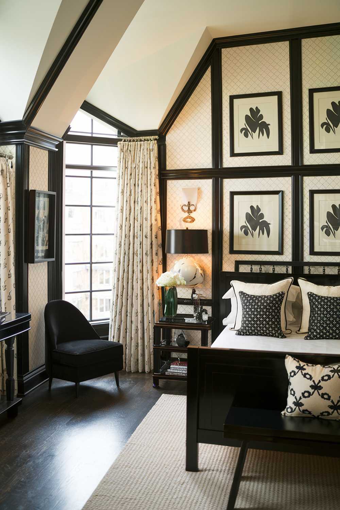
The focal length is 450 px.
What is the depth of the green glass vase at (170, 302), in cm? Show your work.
Opposite edges: (171, 287), (170, 317)
True size ≈ 33.4 cm
Size in pixels = sqrt((171 - 170)^2 + (317 - 287)^2) = 30 px
Depth = focal length * true size / size in pixels = 450 * 33.4 / 30 = 501.0 cm
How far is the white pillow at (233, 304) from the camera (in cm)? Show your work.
Opposite edges: (231, 286), (232, 326)
True size ≈ 42.4 cm
Size in pixels = sqrt((232 - 231)^2 + (326 - 286)^2) = 40 px
Depth = focal length * true size / size in pixels = 450 * 42.4 / 40 = 477.0 cm
